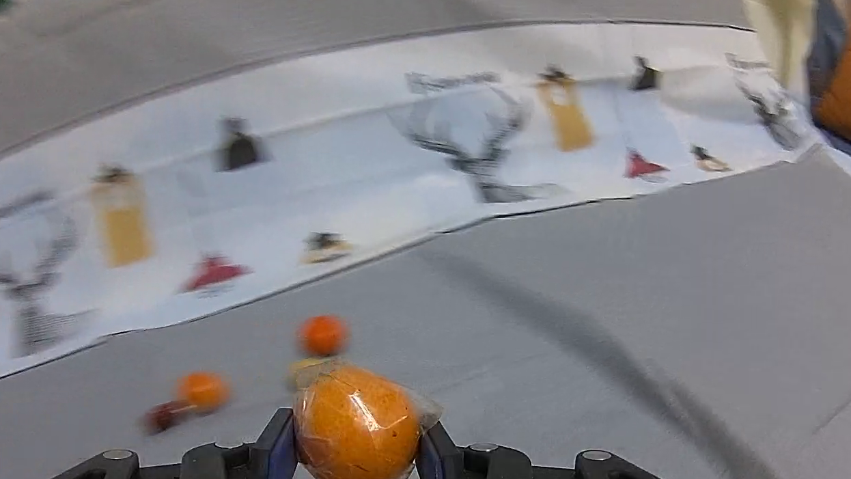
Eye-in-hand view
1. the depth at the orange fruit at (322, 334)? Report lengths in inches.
Around 17.6 in.
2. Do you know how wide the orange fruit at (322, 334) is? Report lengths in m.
I'd put it at 0.044 m.
